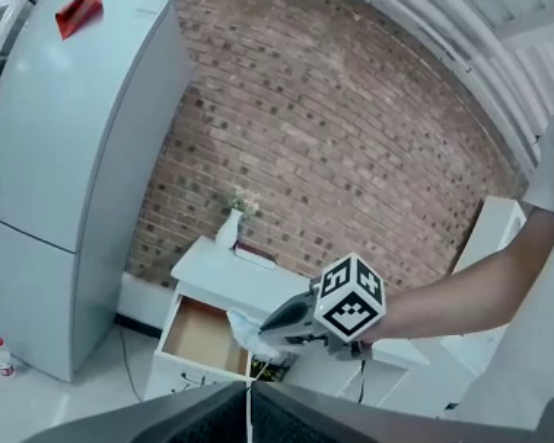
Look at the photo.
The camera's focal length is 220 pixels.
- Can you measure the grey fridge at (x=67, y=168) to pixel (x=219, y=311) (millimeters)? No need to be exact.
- 824 millimeters.
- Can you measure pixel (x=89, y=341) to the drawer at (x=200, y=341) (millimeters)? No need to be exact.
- 741 millimeters.
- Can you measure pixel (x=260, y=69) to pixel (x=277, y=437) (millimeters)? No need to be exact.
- 1626 millimeters.
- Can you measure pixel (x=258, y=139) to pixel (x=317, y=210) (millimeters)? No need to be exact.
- 577 millimeters.
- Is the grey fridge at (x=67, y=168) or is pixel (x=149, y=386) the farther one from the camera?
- Pixel (x=149, y=386).
